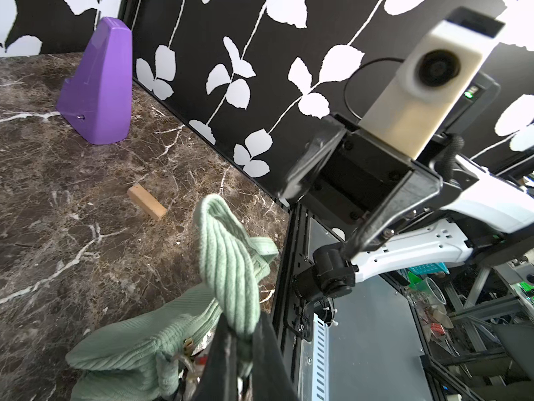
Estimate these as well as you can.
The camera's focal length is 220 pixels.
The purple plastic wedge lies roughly 44.8 cm from the fingertips.
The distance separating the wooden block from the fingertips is 38.2 cm.
